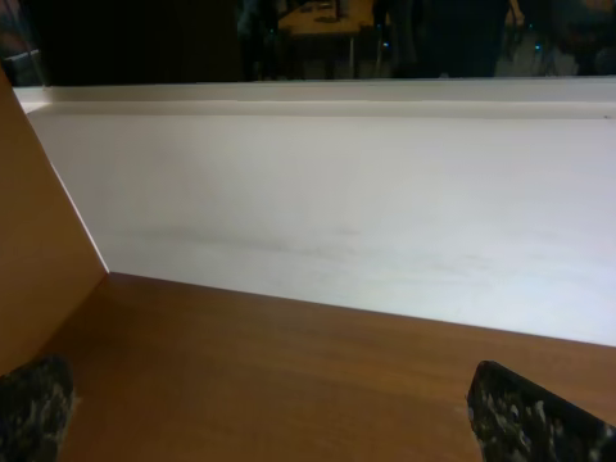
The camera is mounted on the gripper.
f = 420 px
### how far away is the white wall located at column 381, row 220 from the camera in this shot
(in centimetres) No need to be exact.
around 63cm

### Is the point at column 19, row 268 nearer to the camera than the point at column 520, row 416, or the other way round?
the point at column 520, row 416

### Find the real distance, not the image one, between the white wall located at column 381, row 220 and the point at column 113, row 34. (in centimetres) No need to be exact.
around 62cm

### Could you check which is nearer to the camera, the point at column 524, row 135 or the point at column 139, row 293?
the point at column 524, row 135

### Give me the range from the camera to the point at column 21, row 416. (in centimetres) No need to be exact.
around 7cm

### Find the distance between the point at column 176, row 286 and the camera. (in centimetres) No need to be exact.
around 84cm

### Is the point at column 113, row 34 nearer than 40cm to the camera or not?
no

